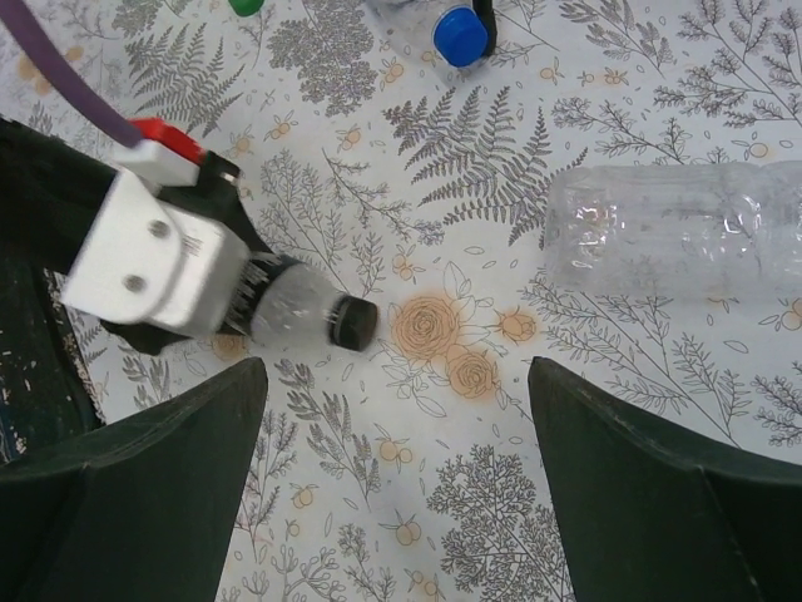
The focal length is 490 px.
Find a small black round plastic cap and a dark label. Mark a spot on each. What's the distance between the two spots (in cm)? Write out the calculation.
Small black round plastic cap: pixel (355, 316), depth ≈ 27.9 cm
Dark label: pixel (266, 266), depth ≈ 28.2 cm
Difference across the image ≈ 5.9 cm
Depth difference = 28.2 − 27.9 = 0.3 cm
Straight-line distance = √(difference across the image² + depth difference²) = √(5.9² + 0.3²) = 5.9 cm
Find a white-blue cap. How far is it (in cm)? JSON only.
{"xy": [460, 34], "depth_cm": 30.1}
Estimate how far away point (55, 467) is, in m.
0.069
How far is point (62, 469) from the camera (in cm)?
6.8
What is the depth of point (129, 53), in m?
0.454
